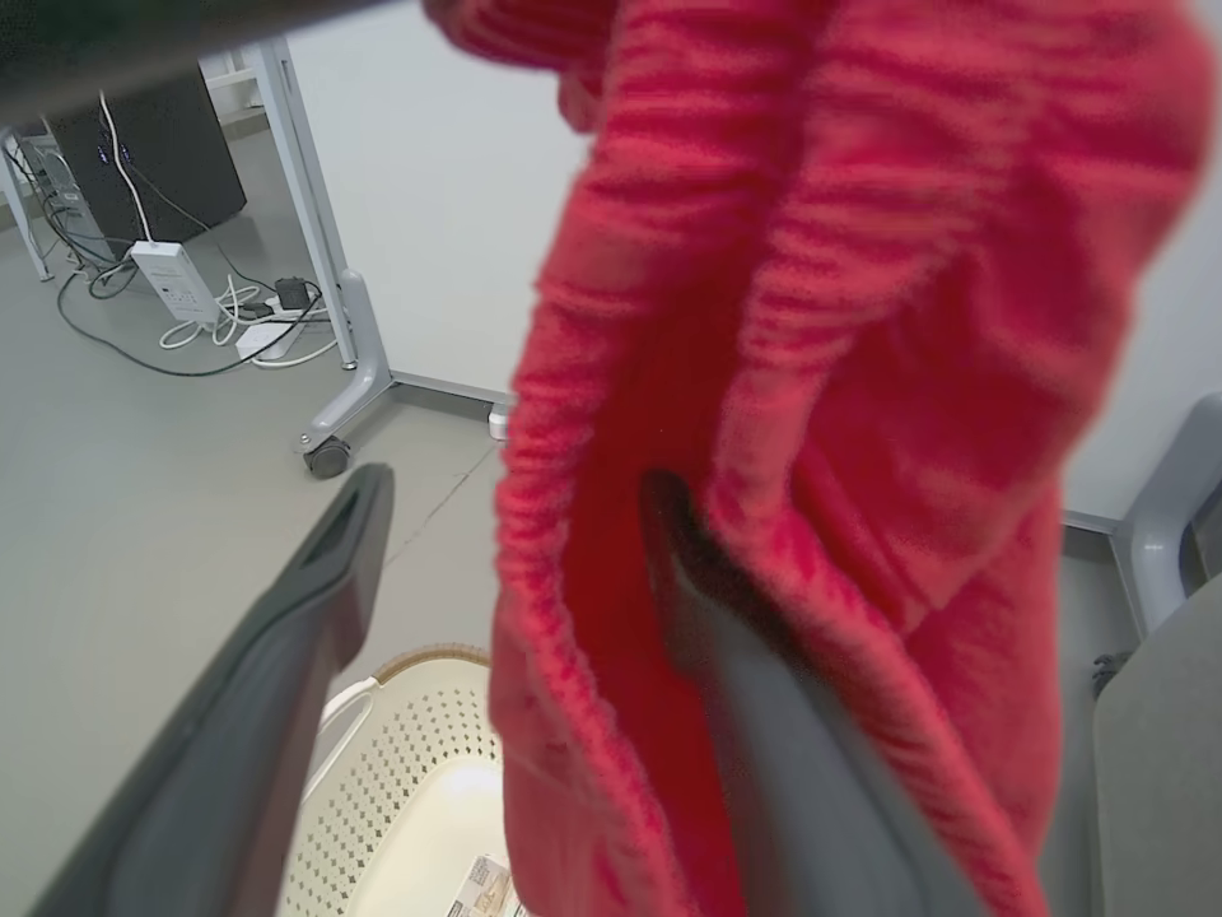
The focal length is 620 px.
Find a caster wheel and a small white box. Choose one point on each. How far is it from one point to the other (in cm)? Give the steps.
Caster wheel: at (330, 456), depth: about 88.7 cm
Small white box: at (166, 265), depth: about 114.5 cm
Offset in the image plane: about 52.7 cm
Depth offset = 114.5 - 88.7 = 25.8 cm
Total distance = sqrt(offset in the image plane^2 + depth offset^2) = sqrt(52.7^2 + 25.8^2) = 58.7 cm
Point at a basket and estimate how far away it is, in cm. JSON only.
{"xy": [399, 825], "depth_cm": 51.1}
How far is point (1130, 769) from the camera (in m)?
0.350
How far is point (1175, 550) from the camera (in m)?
0.566
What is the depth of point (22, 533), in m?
0.884
